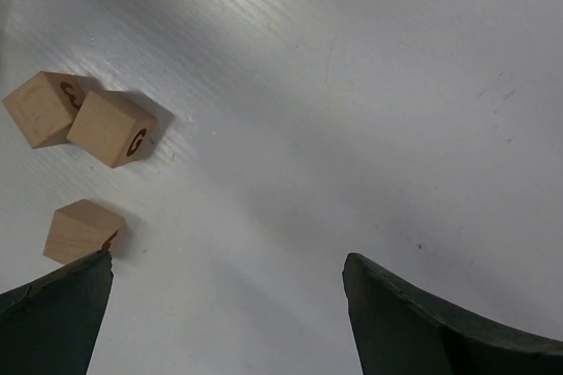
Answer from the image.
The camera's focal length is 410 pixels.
<question>which way does the wood block at pixel (44,104) move in the image to get to the cube at pixel (84,228), up or down?
Options: up | down</question>
<answer>down</answer>
<question>From what you can see, is the wood block at pixel (44,104) narrow enough to fit between fingers opened to 9.5cm?
Options: No | Yes</question>
<answer>Yes</answer>
<question>To sit in the horizontal centre of the image, should the cube at pixel (84,228) move right or left?
Options: left | right</question>
<answer>right</answer>
